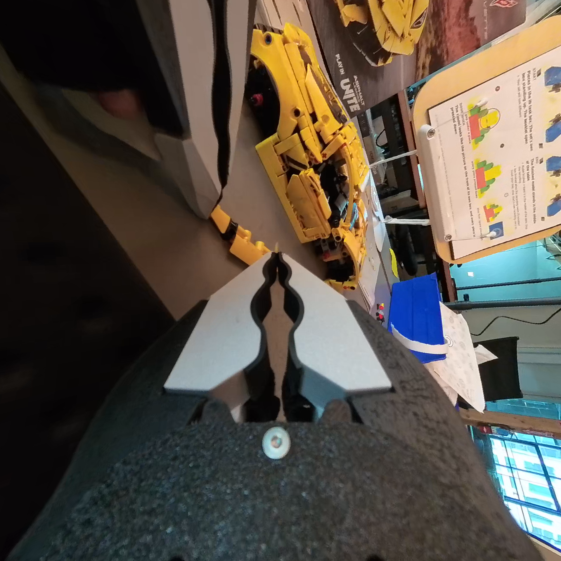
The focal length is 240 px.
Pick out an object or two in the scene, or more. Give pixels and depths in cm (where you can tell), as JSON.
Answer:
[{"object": "blue bin", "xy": [415, 318], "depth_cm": 49.7}, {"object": "pin", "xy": [276, 246]}, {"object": "sub-assembly", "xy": [242, 241], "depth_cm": 16.6}, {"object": "instruction board", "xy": [491, 152], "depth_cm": 40.7}]

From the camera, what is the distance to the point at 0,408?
0.205ft

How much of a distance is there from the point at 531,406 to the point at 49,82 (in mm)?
6903

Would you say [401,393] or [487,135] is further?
[487,135]

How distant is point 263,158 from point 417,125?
1.144 ft

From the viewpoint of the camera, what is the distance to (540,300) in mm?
616

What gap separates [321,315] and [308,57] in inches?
9.73

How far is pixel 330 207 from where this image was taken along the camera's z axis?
243mm

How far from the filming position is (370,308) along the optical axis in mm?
424

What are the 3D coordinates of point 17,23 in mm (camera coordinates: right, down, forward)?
(-72, -71, 65)

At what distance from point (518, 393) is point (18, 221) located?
6.171 feet

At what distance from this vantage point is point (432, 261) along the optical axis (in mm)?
1988

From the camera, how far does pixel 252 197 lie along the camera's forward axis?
0.648 ft

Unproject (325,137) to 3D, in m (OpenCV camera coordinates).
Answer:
(0.039, -0.125, 0.207)

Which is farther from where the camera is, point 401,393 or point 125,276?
point 125,276

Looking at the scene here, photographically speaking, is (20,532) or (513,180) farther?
(513,180)

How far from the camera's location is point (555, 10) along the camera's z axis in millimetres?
2895

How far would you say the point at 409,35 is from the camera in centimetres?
37.1
